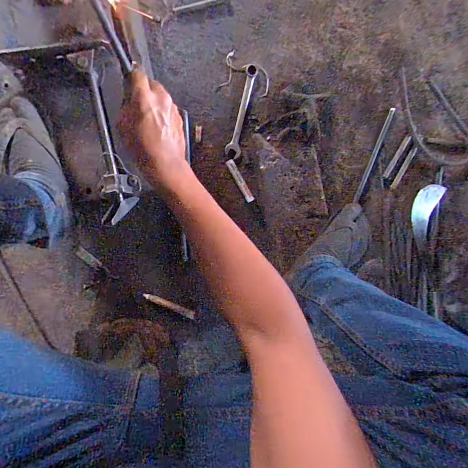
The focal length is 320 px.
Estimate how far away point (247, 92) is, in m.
0.680
